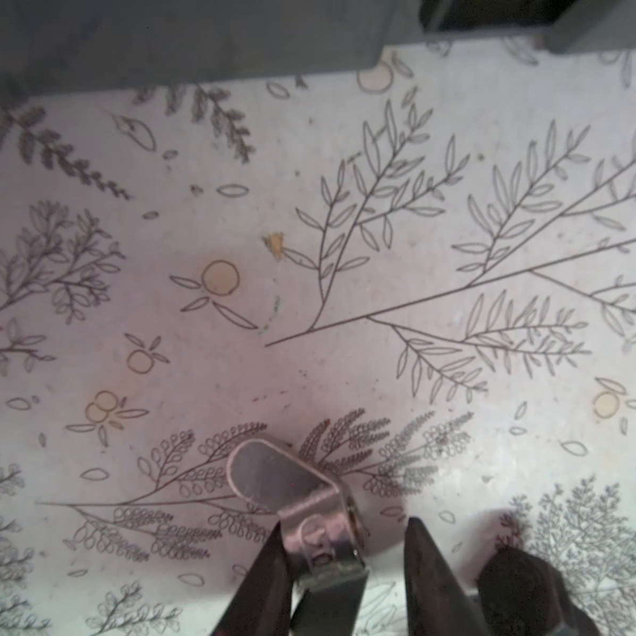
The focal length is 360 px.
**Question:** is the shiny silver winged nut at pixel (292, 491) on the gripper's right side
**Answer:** No.

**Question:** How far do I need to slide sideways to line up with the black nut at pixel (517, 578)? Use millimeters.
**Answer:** right: 45

